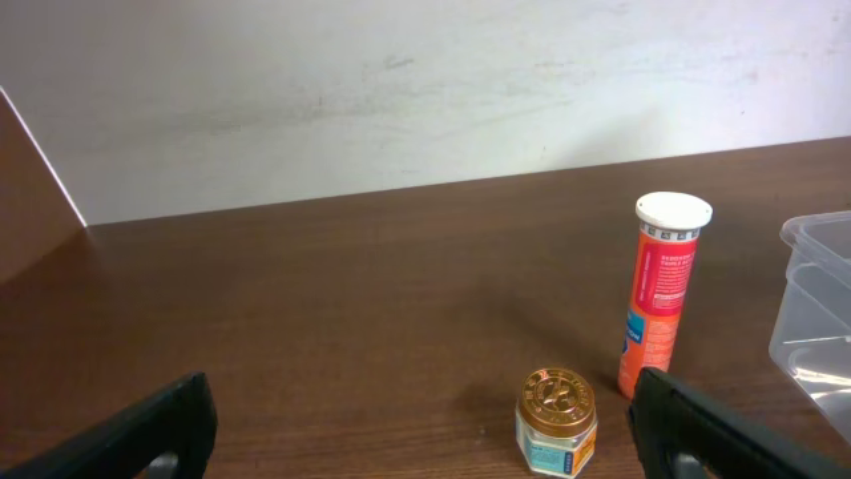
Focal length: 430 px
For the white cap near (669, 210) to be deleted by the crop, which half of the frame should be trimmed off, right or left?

right

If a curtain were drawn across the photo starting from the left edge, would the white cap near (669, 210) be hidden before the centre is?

no

